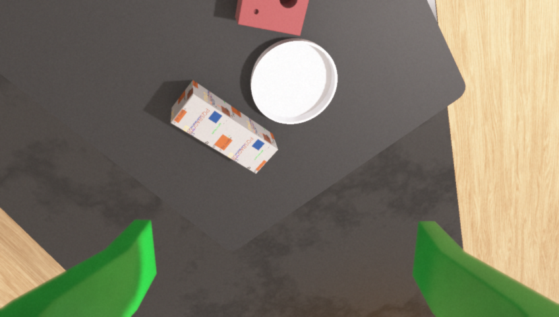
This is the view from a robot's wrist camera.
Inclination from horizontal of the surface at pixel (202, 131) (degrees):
0
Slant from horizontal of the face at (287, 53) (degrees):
0
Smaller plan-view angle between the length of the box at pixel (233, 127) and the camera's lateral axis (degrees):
41
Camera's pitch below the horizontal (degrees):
55
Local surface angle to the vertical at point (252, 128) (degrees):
1
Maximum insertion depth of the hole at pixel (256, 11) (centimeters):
0.3
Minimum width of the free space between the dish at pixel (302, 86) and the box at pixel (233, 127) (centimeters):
1.7
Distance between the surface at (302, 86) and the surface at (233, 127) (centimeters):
9.1
